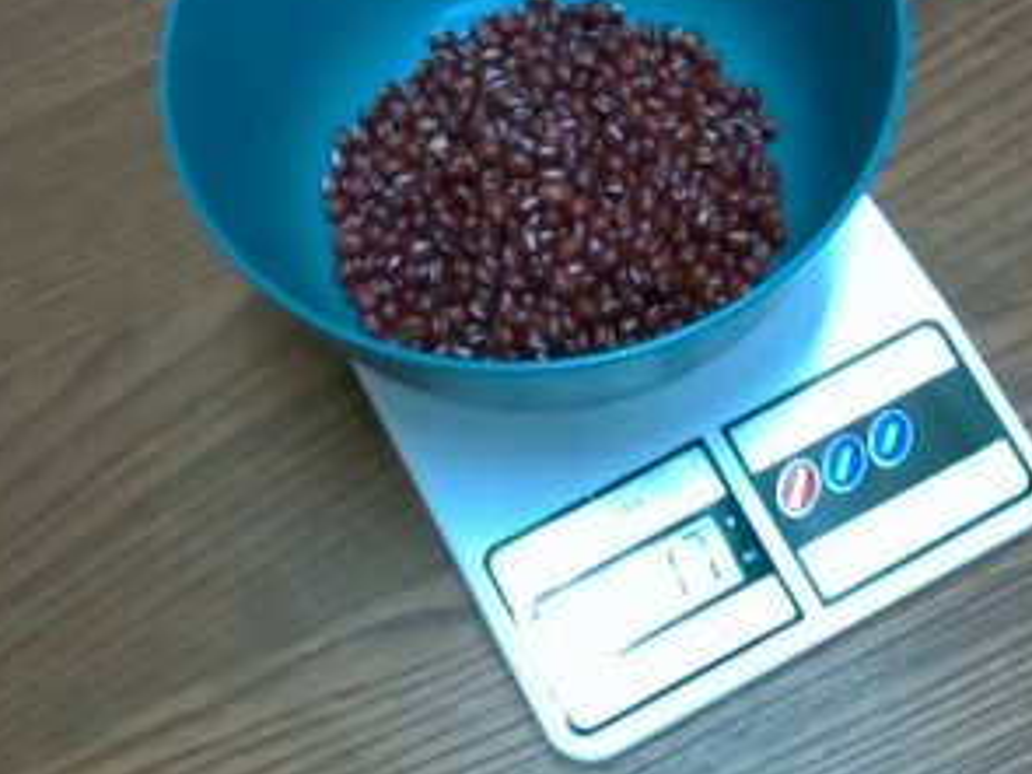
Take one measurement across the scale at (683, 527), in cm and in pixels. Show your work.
Real span ≈ 15.1 cm
Opposite edges: (463, 577), (952, 320)
Span in pixels = sqrt((952 - 463)^2 + (577 - 320)^2) = 552 px
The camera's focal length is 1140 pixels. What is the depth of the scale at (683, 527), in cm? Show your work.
Distance = focal length * real span / span in pixels = 1140 * 15.1 / 552 = 31.2 cm
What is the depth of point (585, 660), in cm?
29.8
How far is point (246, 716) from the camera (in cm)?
31.6
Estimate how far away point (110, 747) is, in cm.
31.7
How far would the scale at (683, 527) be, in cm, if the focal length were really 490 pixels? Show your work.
Distance = focal length * real span / span in pixels = 490 * 15.1 / 552 = 13.4 cm
